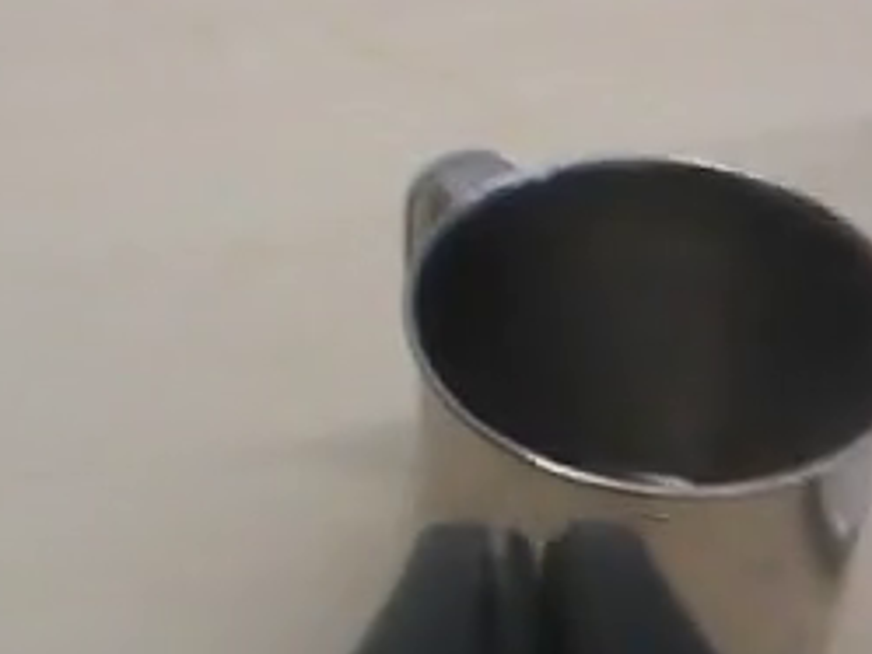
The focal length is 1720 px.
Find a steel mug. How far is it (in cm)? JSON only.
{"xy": [670, 347], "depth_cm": 30.8}
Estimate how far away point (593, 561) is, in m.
0.11
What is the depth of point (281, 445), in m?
0.35
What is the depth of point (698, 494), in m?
0.23
